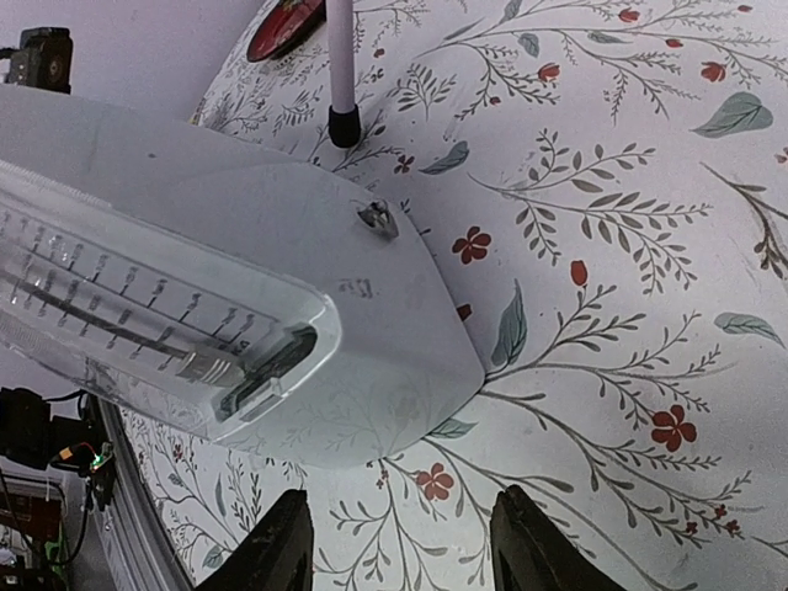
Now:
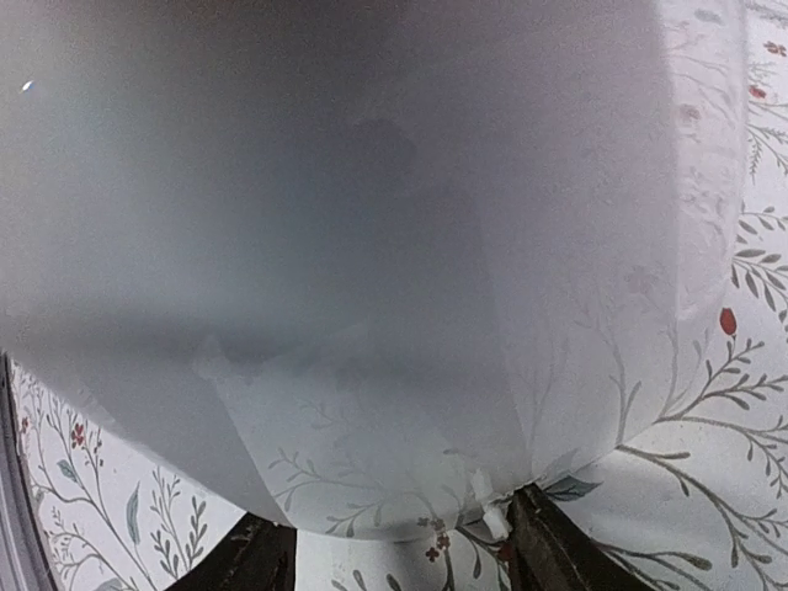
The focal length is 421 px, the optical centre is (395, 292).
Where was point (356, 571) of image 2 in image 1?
[341, 502]
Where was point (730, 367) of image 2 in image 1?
[581, 315]
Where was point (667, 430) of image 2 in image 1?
[525, 376]
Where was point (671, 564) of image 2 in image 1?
[537, 486]
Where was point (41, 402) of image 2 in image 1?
[149, 436]
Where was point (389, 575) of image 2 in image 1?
[359, 502]
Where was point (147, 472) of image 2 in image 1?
[223, 464]
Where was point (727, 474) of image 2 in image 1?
[580, 410]
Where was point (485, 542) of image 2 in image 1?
[408, 472]
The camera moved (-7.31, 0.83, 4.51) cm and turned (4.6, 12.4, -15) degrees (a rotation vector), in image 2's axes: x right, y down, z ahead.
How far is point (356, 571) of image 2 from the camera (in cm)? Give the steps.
In image 1: (341, 502)
Lens distortion: too large to triangulate
Estimated depth ≈ 10.8 cm
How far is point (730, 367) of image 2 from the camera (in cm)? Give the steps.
In image 1: (581, 315)
Lens distortion: too large to triangulate
Estimated depth ≈ 9.7 cm
